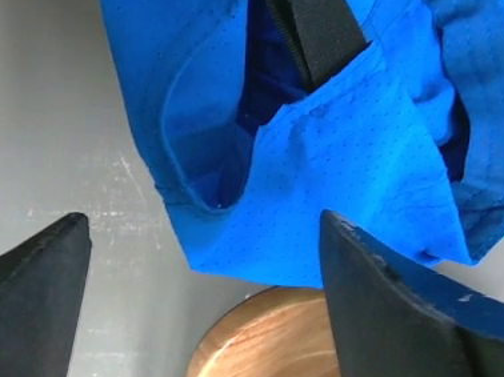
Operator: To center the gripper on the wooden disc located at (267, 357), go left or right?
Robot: Going by the photo, right.
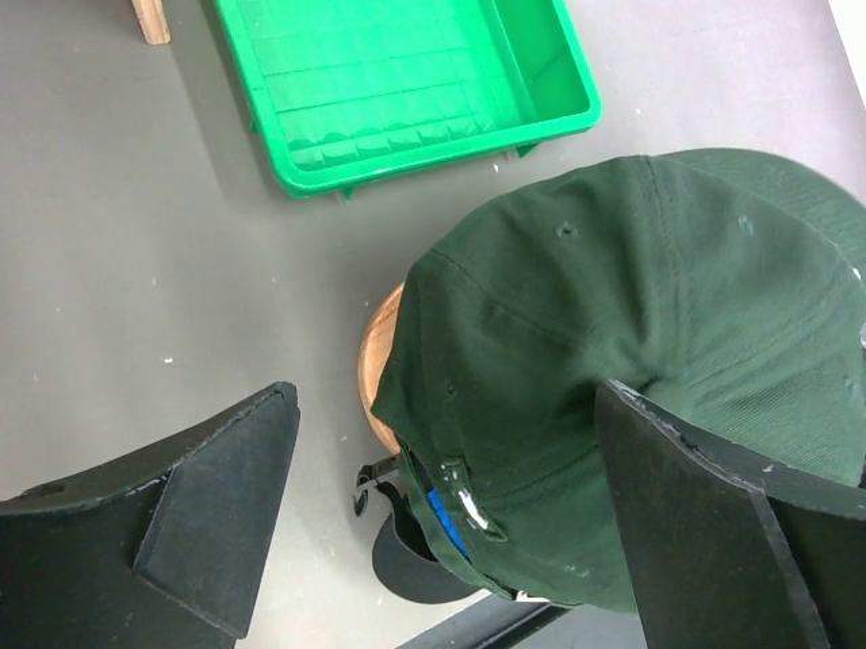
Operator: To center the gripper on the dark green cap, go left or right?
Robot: Going by the photo, right.
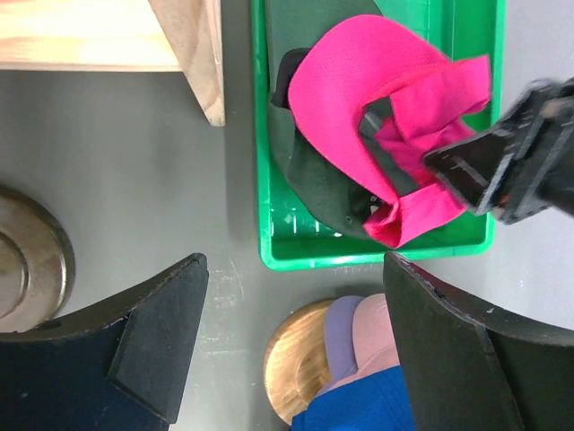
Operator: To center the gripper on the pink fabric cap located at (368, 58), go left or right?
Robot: Going by the photo, right.
